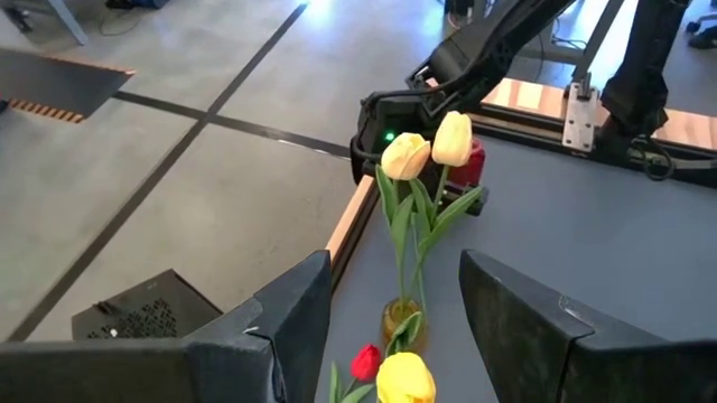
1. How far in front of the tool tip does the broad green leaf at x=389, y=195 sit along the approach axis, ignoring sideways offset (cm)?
23.3 cm
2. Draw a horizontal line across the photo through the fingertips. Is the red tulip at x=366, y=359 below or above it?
below
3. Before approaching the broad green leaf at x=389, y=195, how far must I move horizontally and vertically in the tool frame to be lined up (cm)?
right by 1.5 cm, down by 5.4 cm
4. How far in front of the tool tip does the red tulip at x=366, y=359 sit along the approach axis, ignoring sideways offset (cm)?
27.1 cm
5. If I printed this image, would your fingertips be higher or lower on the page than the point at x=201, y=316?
higher
